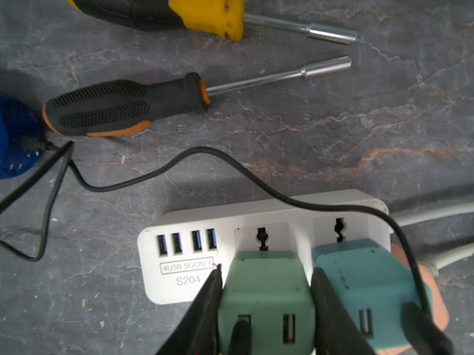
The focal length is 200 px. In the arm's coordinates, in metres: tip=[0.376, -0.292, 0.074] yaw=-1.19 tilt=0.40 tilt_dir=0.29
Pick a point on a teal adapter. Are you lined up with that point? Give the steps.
Teal adapter: pixel (266, 293)
Where the gripper would land: (266, 284)
Offset right in the image ≈ 0.000 m
Offset up in the image ≈ 0.005 m (measured in the arm's xy plane; from this camera angle, the point appears below the landing spot)
Image right, in the arm's axes = (cos(yaw), sin(yaw)) = (cos(-1.19), sin(-1.19)) = (0.372, -0.928)
Image up, in the arm's axes = (-sin(yaw), cos(yaw)) = (0.928, 0.372)
Move = offset right · image right + offset up · image up = 0.000 · (0.372, -0.928) + 0.005 · (0.928, 0.372) = (0.005, 0.002) m
Target = tip + move = (0.376, -0.292) + (0.005, 0.002) = (0.381, -0.290) m
Distance to move = √(0.005² + 0.002²) = 0.005 m
Lined up (within 0.02 m)? 0.005 < 0.02, so yes
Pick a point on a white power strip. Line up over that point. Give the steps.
White power strip: pixel (195, 239)
Where the gripper would land: (266, 284)
Offset right in the image ≈ -0.043 m
Offset up in the image ≈ 0.008 m
Image right, in the arm's axes = (cos(yaw), sin(yaw)) = (cos(-1.19), sin(-1.19)) = (0.372, -0.928)
Image up, in the arm's axes = (-sin(yaw), cos(yaw)) = (0.928, 0.372)
Move = offset right · image right + offset up · image up = -0.043 · (0.372, -0.928) + 0.008 · (0.928, 0.372) = (-0.009, 0.043) m
Target = tip + move = (0.376, -0.292) + (-0.009, 0.043) = (0.367, -0.249) m
Distance to move = √((-0.009)² + 0.043²) = 0.044 m
Lined up before moving (within 0.02 m)? 0.044 ≥ 0.02, so no
